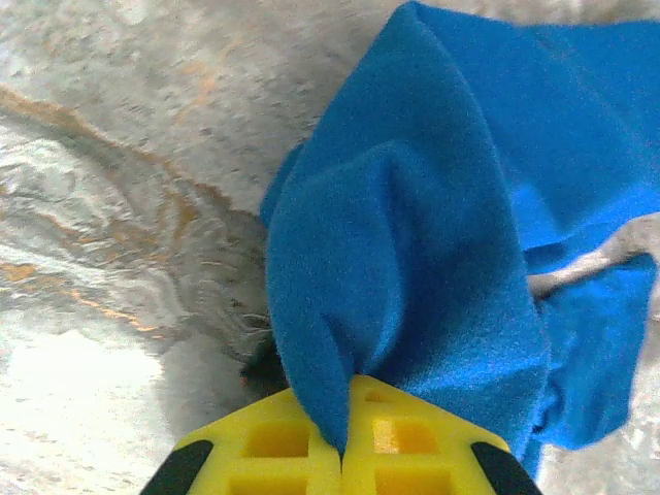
Question: The blue cloth at (413, 258) is how far from the camera? Give it in inches. No need to be exact. Spell it out.
Answer: Five inches

Question: What is the depth value of point (128, 218)? Give it in inches. No need to be exact. Spell it out.
Answer: Five inches

Question: Need to know if point (422, 446) is further from the camera than point (15, 139). Return a boolean.
Answer: False

